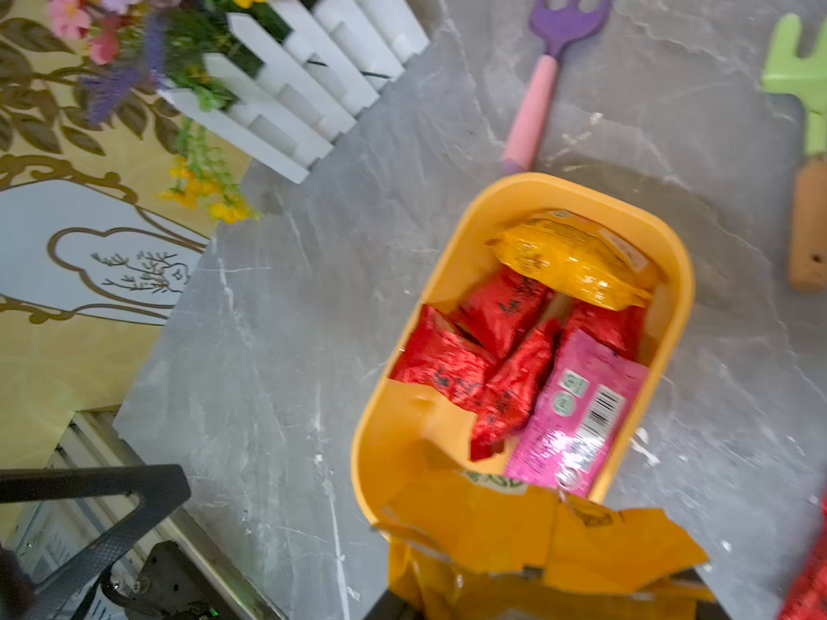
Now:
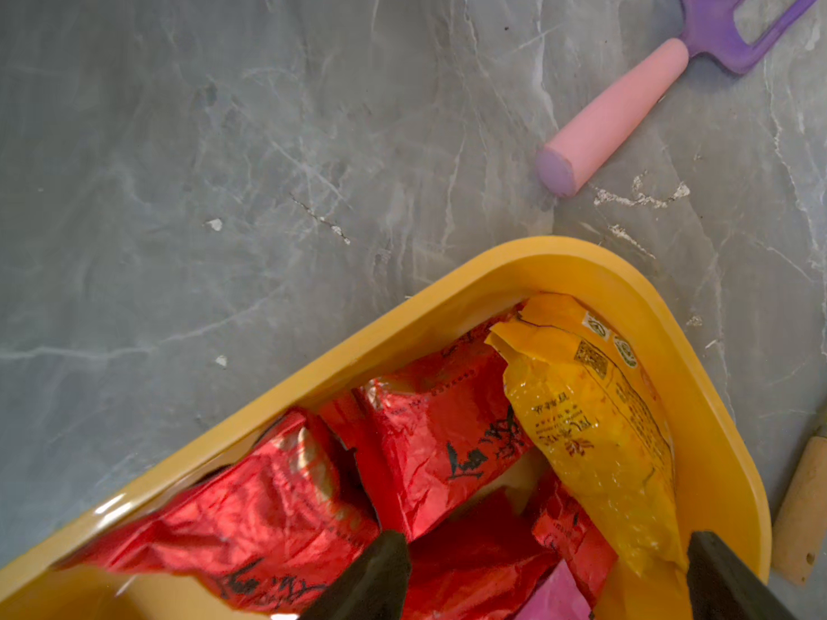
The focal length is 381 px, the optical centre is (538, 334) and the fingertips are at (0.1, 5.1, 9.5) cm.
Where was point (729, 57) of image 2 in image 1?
[585, 29]
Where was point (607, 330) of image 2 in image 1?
[554, 211]
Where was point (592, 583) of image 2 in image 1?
[610, 339]
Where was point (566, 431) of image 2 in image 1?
[526, 256]
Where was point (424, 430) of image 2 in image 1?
[487, 303]
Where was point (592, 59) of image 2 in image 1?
[512, 106]
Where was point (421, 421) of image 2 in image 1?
[484, 300]
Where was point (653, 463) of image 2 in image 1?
[575, 244]
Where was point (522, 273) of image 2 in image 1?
[490, 214]
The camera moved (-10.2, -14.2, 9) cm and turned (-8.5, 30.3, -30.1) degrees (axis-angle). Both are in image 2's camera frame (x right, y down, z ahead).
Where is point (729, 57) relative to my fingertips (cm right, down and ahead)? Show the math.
In image 1: (585, 29)
Lens distortion: small, but non-square pixels can throw off triangulation
Depth by eye ≈ 22.3 cm
Right of the camera ≈ 11.1 cm
Down from the camera ≈ -15.2 cm
From the fingertips = (right, down, depth) - fingertips = (11.1, -15.2, 22.3) - (0.1, 5.1, 9.5) = (11.0, -20.3, 12.8) cm
Between the fingers? no
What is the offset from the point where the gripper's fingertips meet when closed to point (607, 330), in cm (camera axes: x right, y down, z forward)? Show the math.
In image 1: (554, 211)
Lens distortion: small
With the camera's turn undone = (554, 211) rotated by (8.5, -30.3, 30.1) degrees = (431, 106)
Shift in y = 106 - 330 = -224 px
Pixels from centre = 106 - 334 = -228 px
Depth = (focal length · move down - pixels from centre · move ahead) / shift = (381 · (-14.2) - (-228) · 9) / (-224) = (-5410.2 - (-2052)) / (-224) = -3358.2 / (-224) = 15.0 cm
Right of the camera = (x - centre x) · depth / focal length = (607 - 538) · 15.0 / 381 = 2.7 cm
Down from the camera = (y - centre y) · depth / focal length = (330 - 334) · 15.0 / 381 = -0.2 cm
From the fingertips = (right, down, depth) - fingertips = (2.7, -0.2, 15.0) - (0.1, 5.1, 9.5) = (2.6, -5.3, 5.5) cm
Between the fingers? no
